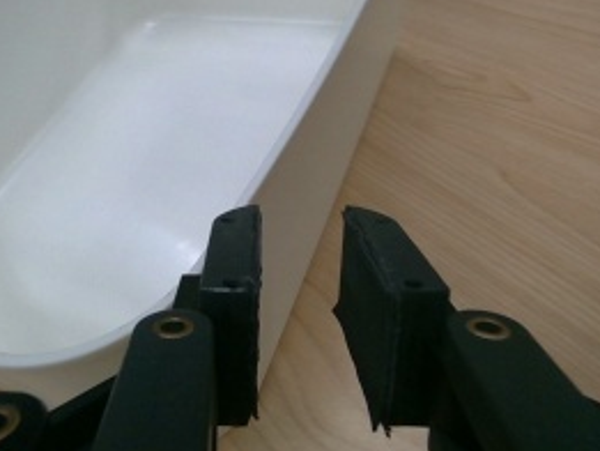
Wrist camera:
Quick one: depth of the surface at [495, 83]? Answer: The depth is 26 cm.
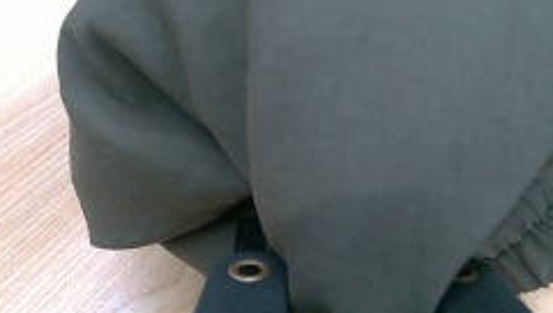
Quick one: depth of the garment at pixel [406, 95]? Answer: The depth is 7 cm.
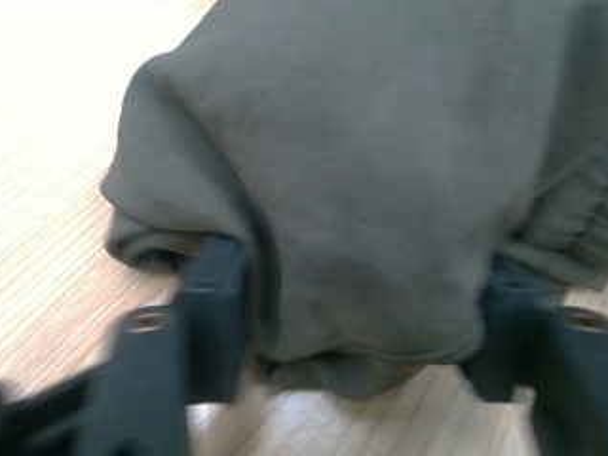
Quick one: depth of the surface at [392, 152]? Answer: The depth is 7 cm.
